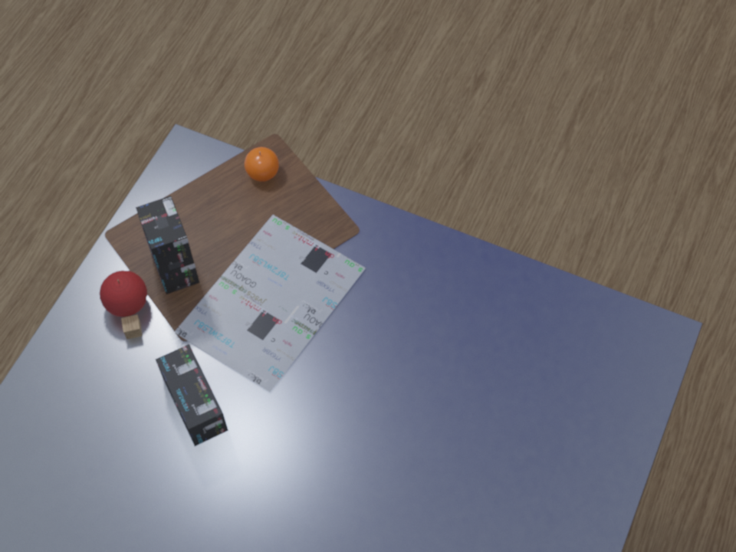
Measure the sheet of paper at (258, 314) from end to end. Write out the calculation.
Real size ≈ 29.3 cm
Opposite edges: (222, 362), (316, 240)
Size in pixels = √((316 - 222)² + (362 - 240)²) = 154 px
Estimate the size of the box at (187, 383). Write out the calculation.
Real size ≈ 16.1 cm
Opposite edges: (172, 351), (212, 437)
Size in pixels = √((212 - 172)² + (437 - 351)²) = 95 px
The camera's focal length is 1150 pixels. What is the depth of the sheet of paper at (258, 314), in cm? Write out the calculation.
Depth = focal length · real size / size in pixels = 1150 · 29.3 / 154 = 218.8 cm
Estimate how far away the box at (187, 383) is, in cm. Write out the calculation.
Depth = focal length · real size / size in pixels = 1150 · 16.1 / 95 = 194.9 cm
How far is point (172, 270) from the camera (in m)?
2.018
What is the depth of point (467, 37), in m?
3.448
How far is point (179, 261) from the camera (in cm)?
200.5
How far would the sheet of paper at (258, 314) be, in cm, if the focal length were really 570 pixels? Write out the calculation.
Depth = focal length · real size / size in pixels = 570 · 29.3 / 154 = 108.4 cm
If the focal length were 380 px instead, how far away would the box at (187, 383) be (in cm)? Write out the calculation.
Depth = focal length · real size / size in pixels = 380 · 16.1 / 95 = 64.4 cm
